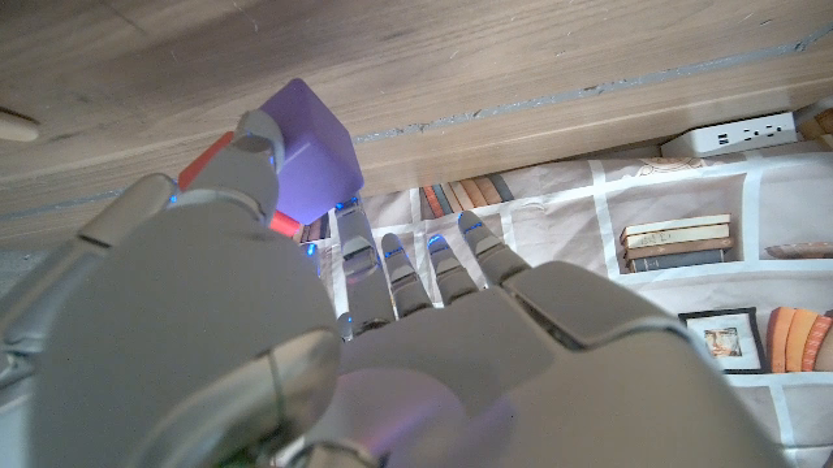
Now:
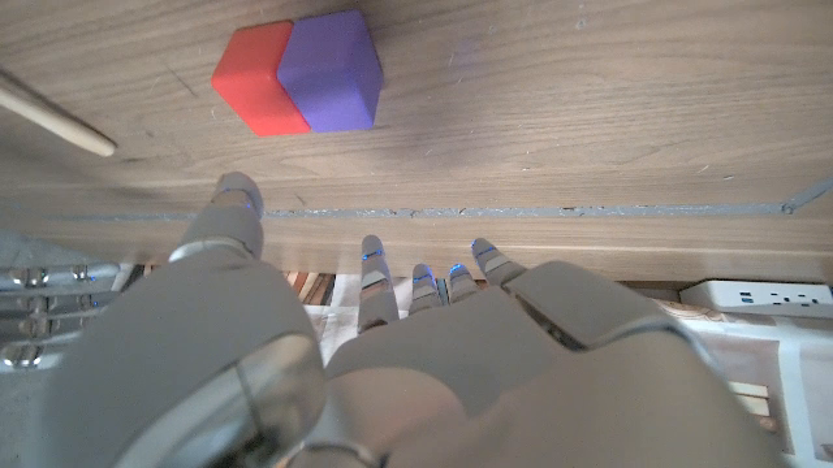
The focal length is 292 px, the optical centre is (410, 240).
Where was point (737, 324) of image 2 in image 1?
[714, 166]
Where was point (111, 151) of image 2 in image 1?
[33, 133]
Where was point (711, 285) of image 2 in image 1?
[692, 134]
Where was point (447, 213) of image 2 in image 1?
[458, 119]
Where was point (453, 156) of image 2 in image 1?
[482, 54]
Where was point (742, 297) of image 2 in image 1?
[719, 139]
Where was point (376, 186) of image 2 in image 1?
[385, 106]
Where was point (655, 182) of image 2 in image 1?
[689, 42]
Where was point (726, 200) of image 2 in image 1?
[749, 48]
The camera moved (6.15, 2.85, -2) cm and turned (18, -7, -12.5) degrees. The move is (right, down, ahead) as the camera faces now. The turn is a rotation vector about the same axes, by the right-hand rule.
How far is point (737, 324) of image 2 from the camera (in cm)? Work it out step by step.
Match in image 1: (714, 166)
Lens distortion: small
Without the rotation = (714, 166) rotated by (-18, 7, 12.5) degrees = (802, 337)
Disparity in x = 802 - 737 = 65 px
Pixels from centre = 802 - 410 = 392 px
Depth = (focal length × move right - pixels from centre × move ahead) / disparity = (292 × 6.15 - 392 × (-2)) / 65 = (1795.8 - (-784)) / 65 = 2579.8 / 65 = 39.7 cm
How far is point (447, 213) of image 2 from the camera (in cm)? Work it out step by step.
Match in image 1: (458, 119)
Lens distortion: small, but non-square pixels can throw off triangulation
Depth ≈ 34.3 cm
